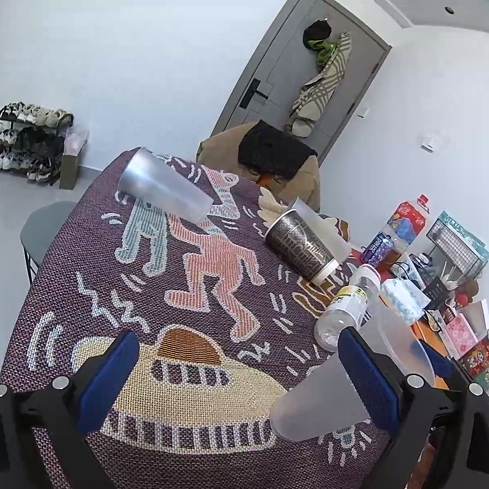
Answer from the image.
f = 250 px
### Which side of the frosted translucent cup at x=146, y=178, left or right from the camera's view, is farther from the dark metallic cup at x=290, y=237 for a hand to reach in?
A. right
B. left
B.

### Which way would a fan aimed from the dark metallic cup at x=290, y=237 at the frosted translucent cup at x=146, y=178 push the air, left or right as seen by the camera?
A. right
B. left
B.

